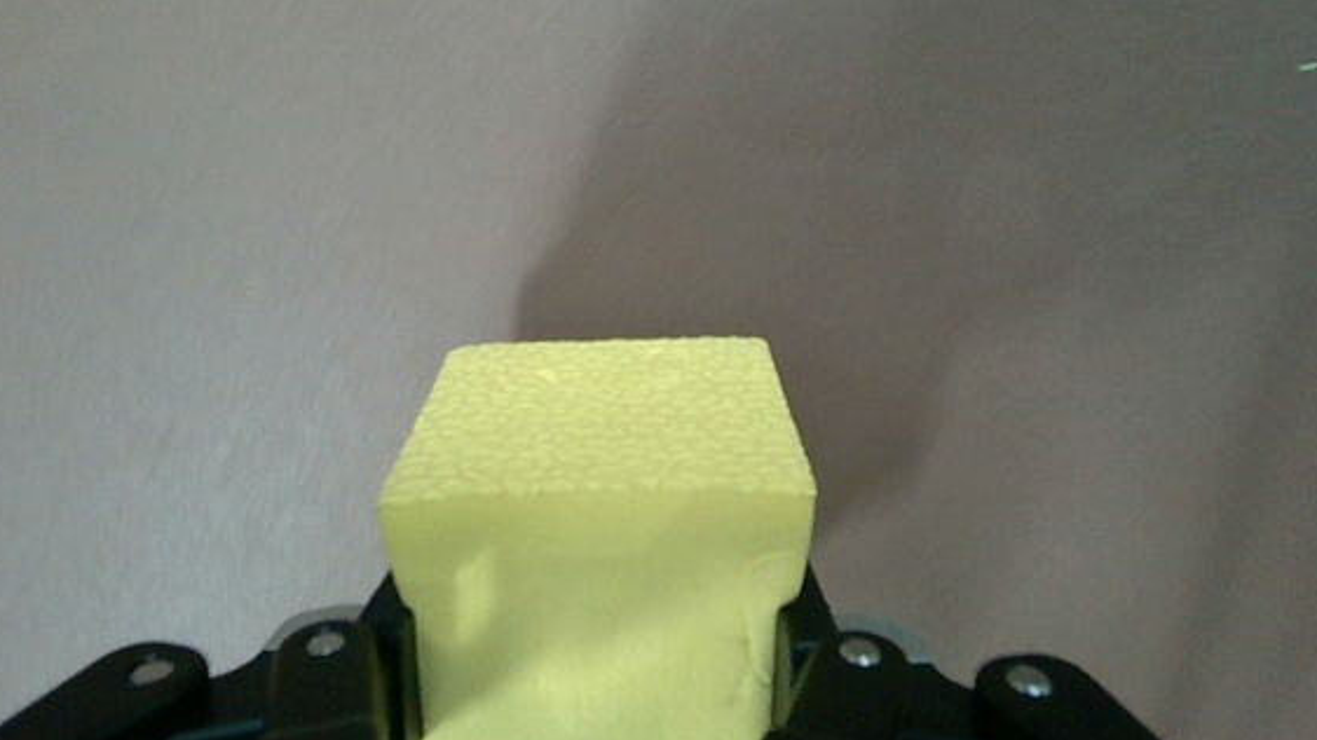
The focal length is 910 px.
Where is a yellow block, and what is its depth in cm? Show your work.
Pixel: (598, 504)
Edge pixels: (392, 571), (802, 571)
Apparent size = 802 - 392 = 410 px
Actual size ≈ 5.5 cm
Distance = focal length * actual size / apparent size = 910 * 5.5 / 410 = 12.2 cm
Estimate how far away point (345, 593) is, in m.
0.199
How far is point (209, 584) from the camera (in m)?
0.199
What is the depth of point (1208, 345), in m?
0.190
